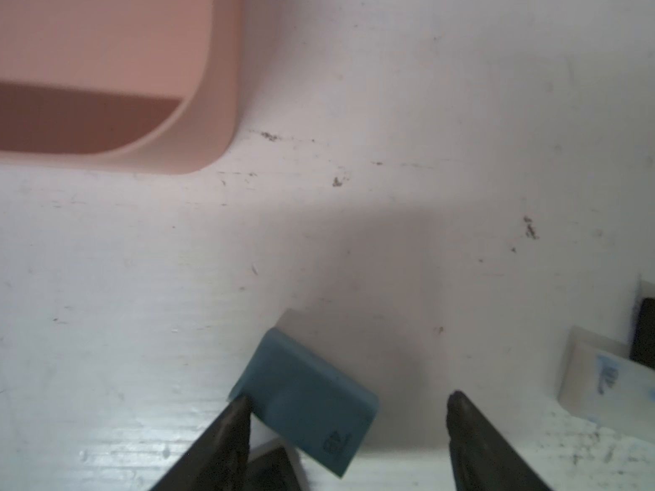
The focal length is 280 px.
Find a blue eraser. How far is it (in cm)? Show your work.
Location: (311, 403)
Edge pixels: (249, 362), (362, 439)
Size in the image = sqrt((362 - 249)**2 + (439 - 362)**2) = 137 px
Physical size ~ 4.4 cm
Distance from the camera = focal length * physical size / size in the image = 280 * 4.4 / 137 = 9.0 cm
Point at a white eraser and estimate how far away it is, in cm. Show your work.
Location: (625, 396)
Edge pixels: (614, 429), (639, 364)
Size in the image = sqrt((639 - 614)**2 + (429 - 364)**2) = 70 px
Physical size ~ 2.4 cm
Distance from the camera = focal length * physical size / size in the image = 280 * 2.4 / 70 = 9.6 cm
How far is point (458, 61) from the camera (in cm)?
10.9
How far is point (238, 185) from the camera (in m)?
0.101
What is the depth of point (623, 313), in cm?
11.4
